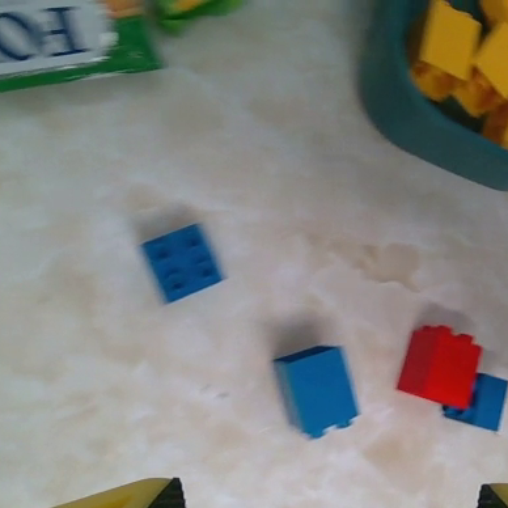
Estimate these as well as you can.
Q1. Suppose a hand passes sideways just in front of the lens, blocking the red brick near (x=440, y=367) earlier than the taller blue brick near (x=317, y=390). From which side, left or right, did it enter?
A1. Right

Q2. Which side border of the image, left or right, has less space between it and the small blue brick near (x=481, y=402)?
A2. Right

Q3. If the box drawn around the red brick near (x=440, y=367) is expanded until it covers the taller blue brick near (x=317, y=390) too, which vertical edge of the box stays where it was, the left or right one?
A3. Right

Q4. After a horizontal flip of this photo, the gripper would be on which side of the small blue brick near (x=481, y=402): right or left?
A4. Right

